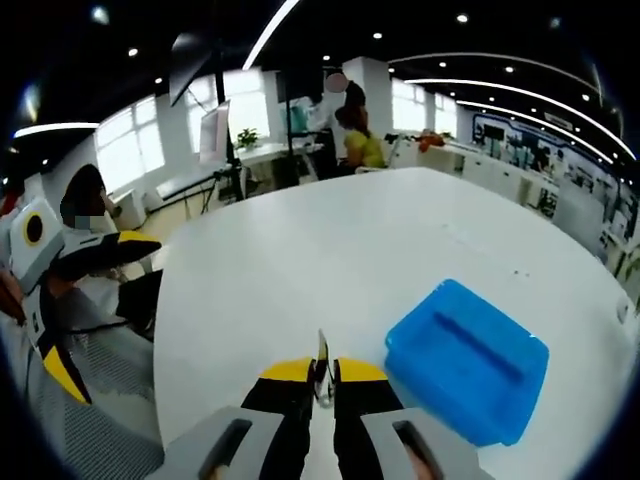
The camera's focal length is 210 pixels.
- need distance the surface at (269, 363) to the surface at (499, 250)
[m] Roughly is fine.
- Roughly 0.48m.
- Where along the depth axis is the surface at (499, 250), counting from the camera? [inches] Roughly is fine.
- Its depth is about 13in.
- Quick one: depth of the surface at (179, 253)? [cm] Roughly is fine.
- Looks like 40cm.
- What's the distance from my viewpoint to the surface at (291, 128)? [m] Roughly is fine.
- It's about 1.50m away.
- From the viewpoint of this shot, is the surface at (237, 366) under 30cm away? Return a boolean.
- True
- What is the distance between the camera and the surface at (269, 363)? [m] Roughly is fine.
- Estimated at 0.20m.
